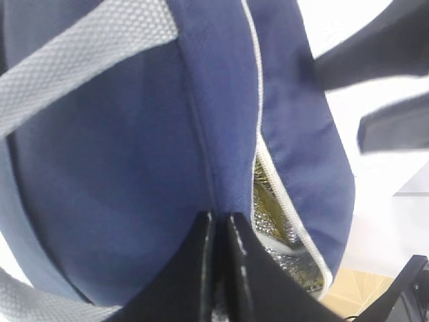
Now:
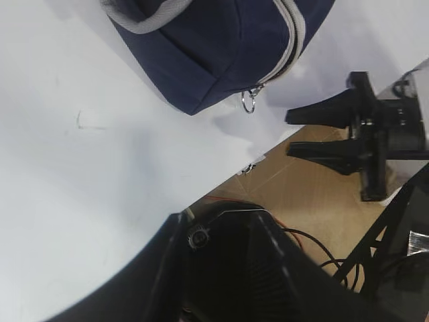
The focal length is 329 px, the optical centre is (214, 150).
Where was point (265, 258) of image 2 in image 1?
on the gripper
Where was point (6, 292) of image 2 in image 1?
out of view
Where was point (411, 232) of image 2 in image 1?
out of view
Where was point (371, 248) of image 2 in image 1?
out of view
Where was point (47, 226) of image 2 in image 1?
out of view
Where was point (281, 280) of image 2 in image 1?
on the gripper
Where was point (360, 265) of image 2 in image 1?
out of view
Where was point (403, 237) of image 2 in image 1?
out of view
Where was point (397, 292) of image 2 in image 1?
out of view
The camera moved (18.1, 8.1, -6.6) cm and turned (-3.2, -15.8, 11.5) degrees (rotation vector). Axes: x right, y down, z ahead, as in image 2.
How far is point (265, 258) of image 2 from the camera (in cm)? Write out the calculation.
In image 1: it moves with the camera, so can't triangulate
Estimated depth ≈ 9.4 cm
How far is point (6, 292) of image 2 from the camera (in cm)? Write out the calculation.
In image 1: out of view, so can't triangulate
Estimated depth ≈ 32.0 cm
